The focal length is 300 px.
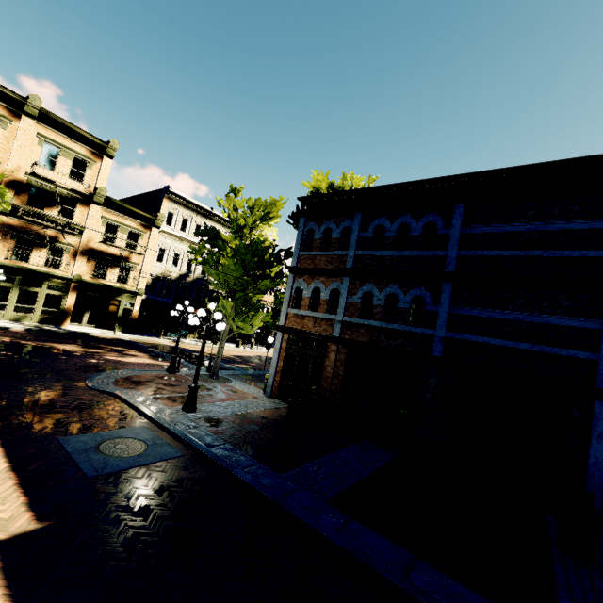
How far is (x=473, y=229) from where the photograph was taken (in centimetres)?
1023

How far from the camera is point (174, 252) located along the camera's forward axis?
30.7 metres

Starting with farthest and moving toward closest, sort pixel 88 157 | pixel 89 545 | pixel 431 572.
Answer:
pixel 88 157 > pixel 431 572 > pixel 89 545

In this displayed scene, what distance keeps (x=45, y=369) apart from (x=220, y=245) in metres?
8.90

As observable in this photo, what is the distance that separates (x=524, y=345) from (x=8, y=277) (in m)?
29.5

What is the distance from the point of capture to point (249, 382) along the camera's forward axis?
648 inches

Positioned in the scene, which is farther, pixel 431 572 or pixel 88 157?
pixel 88 157

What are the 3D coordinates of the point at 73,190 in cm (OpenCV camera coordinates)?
(-1725, -836, 2277)

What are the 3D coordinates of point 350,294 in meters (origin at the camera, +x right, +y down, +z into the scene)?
(2.02, -0.29, 12.55)

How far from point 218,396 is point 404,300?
27.9 ft

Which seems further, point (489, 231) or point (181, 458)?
point (489, 231)

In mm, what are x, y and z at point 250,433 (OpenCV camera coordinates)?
(-1567, 4041, 9203)

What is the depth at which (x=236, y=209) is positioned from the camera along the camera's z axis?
15.5m

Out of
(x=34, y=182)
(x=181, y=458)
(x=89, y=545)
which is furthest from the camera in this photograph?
(x=34, y=182)

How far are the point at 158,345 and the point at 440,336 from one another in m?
22.0

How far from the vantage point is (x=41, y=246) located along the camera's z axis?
2208 cm

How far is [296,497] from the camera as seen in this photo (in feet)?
20.4

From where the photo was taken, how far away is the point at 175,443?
7.88 m

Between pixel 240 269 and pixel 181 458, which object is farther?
pixel 240 269

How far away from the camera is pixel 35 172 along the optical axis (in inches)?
804

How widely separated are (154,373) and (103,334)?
1253cm

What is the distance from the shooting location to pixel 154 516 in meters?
5.06

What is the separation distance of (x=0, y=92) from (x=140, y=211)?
34.4 ft
